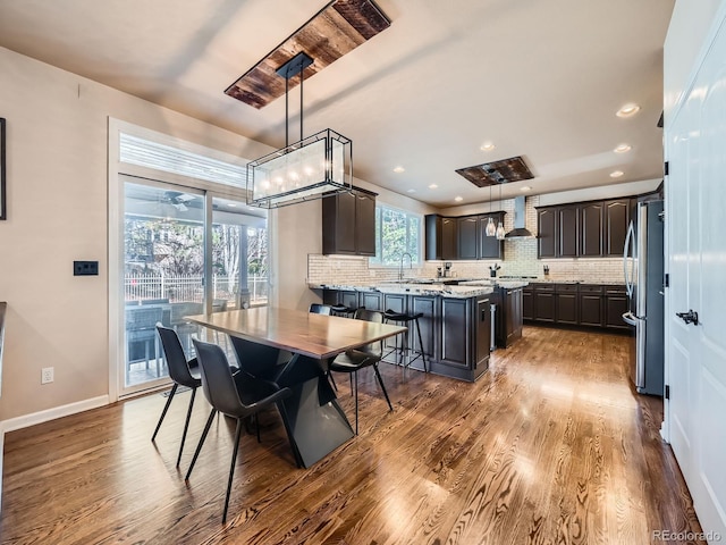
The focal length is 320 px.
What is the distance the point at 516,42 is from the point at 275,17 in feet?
5.31

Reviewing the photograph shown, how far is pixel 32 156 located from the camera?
7.86 feet

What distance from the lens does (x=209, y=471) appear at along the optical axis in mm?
1871

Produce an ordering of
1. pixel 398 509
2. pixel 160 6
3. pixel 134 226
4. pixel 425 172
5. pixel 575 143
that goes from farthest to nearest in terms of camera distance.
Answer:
pixel 425 172
pixel 575 143
pixel 134 226
pixel 160 6
pixel 398 509

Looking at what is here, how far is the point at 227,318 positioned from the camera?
267cm

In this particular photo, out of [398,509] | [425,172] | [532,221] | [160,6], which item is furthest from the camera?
[532,221]

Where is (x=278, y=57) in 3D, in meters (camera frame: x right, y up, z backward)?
(-0.61, 1.56, -2.31)

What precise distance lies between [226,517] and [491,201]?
7.28 m

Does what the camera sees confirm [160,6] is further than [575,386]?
No

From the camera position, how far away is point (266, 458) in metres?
2.01

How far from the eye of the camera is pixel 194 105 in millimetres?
3041

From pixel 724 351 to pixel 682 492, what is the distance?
1.03 meters

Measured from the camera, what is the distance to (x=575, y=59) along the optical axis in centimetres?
236

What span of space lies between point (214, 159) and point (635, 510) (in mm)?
4269

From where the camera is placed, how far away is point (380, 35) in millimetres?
2127

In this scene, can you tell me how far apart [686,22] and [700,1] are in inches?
10.8

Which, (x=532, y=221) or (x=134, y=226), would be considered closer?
(x=134, y=226)

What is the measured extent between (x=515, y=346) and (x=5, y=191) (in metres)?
5.66

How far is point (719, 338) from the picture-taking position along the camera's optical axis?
49.2 inches

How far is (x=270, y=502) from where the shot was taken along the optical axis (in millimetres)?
1627

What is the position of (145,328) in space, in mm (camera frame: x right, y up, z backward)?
(-2137, -552, -3133)

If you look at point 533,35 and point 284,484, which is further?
point 533,35

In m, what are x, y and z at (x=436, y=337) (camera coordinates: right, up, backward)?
(0.83, -0.74, -3.61)
